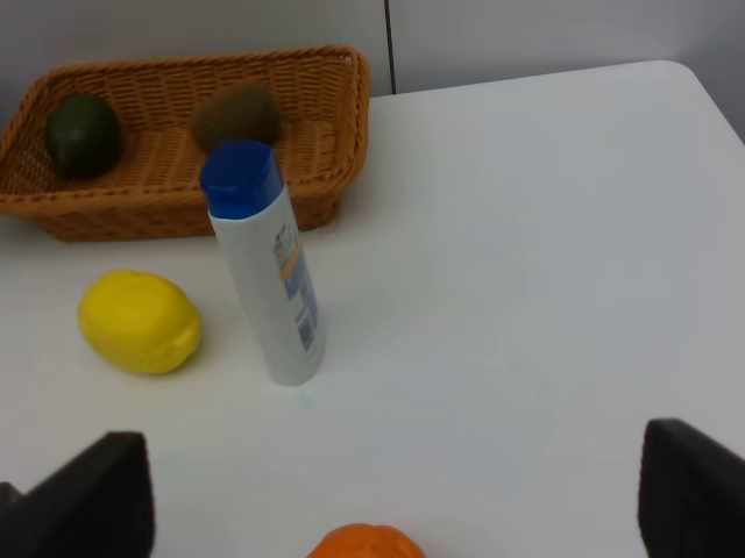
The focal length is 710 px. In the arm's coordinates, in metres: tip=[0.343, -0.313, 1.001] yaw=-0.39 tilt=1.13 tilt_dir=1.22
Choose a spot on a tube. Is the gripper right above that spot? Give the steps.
Tube: at (262, 262)
Going straight down, the gripper lands: below the image
Offset right in the image ≈ -0.067 m
Offset up in the image ≈ 0.204 m
Image right, in the arm's axes = (cos(yaw), sin(yaw)) = (cos(-0.39), sin(-0.39)) = (0.925, -0.380)
Image up, in the arm's axes = (-sin(yaw), cos(yaw)) = (0.380, 0.925)
Move = offset right × image right + offset up × image up = -0.067 × (0.925, -0.380) + 0.204 × (0.380, 0.925) = (0.016, 0.214) m
Target = tip + move = (0.343, -0.313) + (0.016, 0.214) = (0.359, -0.099) m
Distance to move = √(0.016² + 0.214²) = 0.215 m
Lined up (within 0.02 m)? 0.215 ≥ 0.02, so no
